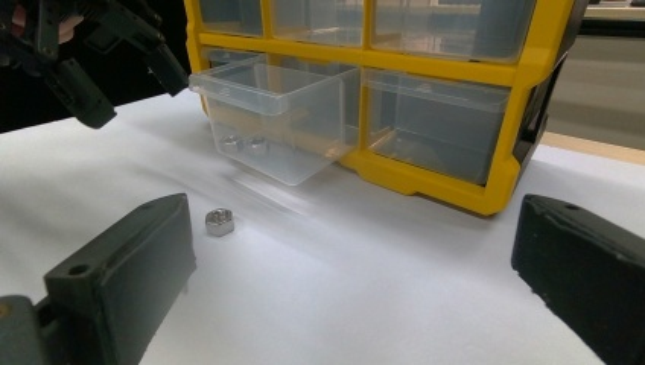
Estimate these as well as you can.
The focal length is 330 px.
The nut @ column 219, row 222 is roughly 2 cm across.
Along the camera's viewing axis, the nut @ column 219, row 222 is 26 cm out.
